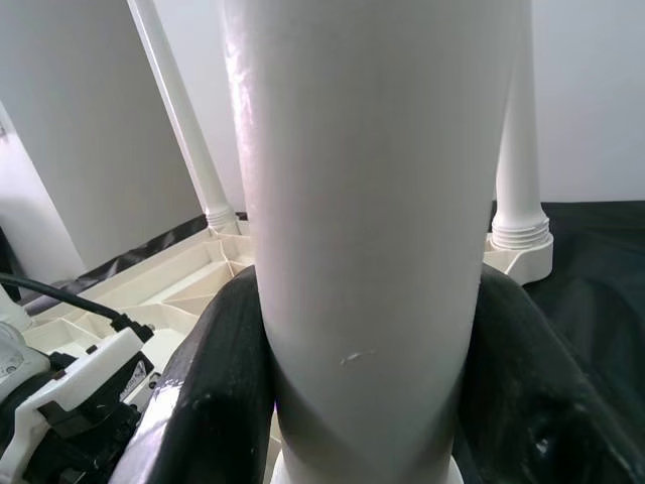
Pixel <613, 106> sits 0.474 m from the camera.
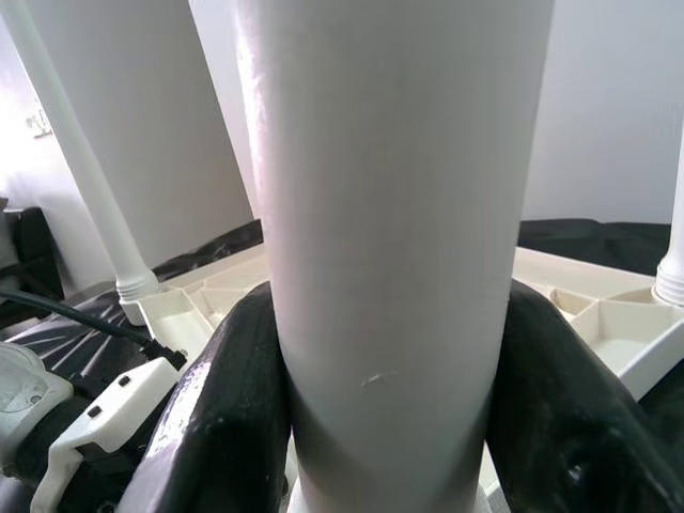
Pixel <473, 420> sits 0.065 m from the camera.
